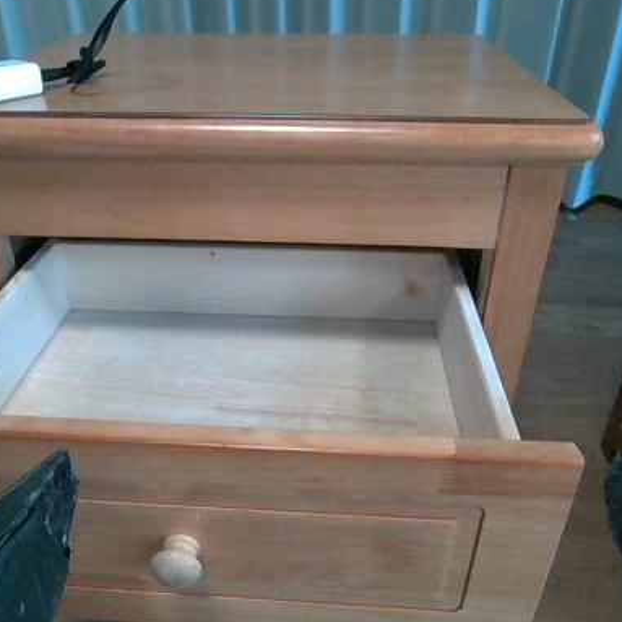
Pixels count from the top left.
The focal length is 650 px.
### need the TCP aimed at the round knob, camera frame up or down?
down

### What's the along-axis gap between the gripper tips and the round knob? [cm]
13.7

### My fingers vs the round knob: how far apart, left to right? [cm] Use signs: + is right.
-5.5

